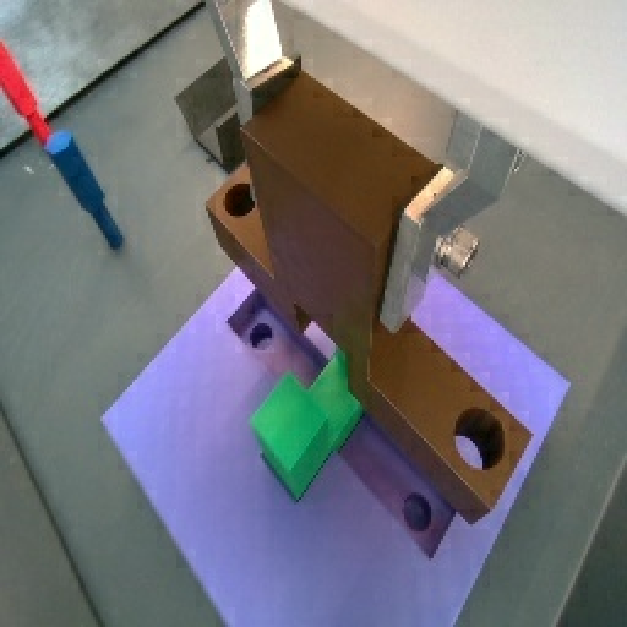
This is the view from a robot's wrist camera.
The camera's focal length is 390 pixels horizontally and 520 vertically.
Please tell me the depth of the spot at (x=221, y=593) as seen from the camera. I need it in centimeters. Approximately 22.1 centimeters.
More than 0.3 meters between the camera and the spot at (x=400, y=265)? Nope.
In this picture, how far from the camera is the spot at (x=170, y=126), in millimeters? Approximately 467 millimeters.
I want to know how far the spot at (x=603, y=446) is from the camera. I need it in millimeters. Close to 291 millimeters.
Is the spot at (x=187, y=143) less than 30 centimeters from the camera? Nope.
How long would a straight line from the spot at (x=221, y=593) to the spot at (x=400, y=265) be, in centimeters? About 18.3 centimeters apart.
